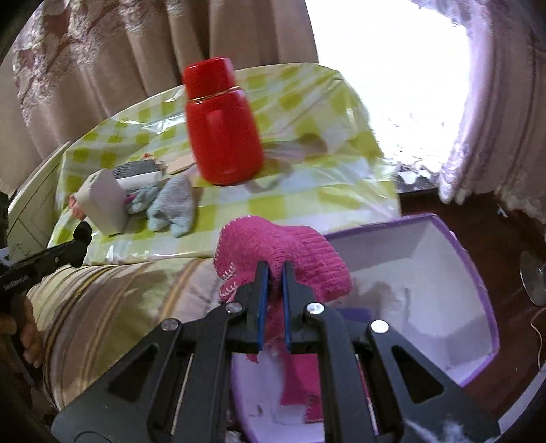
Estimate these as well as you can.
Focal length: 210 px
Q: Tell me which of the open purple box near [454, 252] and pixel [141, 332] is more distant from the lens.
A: The open purple box near [454, 252].
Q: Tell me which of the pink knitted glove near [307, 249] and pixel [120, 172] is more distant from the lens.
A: Pixel [120, 172].
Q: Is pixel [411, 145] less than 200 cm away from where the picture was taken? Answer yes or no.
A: Yes.
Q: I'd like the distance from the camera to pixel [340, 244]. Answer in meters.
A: 0.277 m.
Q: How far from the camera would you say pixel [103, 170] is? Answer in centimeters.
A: 29.3 cm.
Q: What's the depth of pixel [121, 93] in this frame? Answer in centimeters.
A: 55.8 cm.
